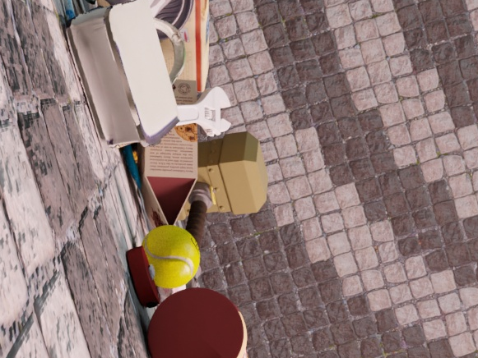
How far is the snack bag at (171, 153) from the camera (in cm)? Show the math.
Opposite edges: (177, 80), (177, 223)
Actual span ≈ 19.5 cm
Apparent span = 223 - 80 = 143 px
Focal length ≈ 750 px
Distance from the camera = focal length × actual span / apparent span = 750 × 19.5 / 143 = 102.3 cm
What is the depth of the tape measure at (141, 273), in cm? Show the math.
Opposite edges: (132, 248), (152, 307)
Actual span ≈ 5.9 cm
Apparent span = √((152 - 132)² + (307 - 248)²) = 62 px
Distance from the camera = focal length × actual span / apparent span = 750 × 5.9 / 62 = 71.4 cm
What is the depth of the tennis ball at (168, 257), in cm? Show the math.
Opposite edges: (170, 224), (170, 289)
Actual span ≈ 6.9 cm
Apparent span = 289 - 224 = 65 px
Distance from the camera = focal length × actual span / apparent span = 750 × 6.9 / 65 = 79.6 cm
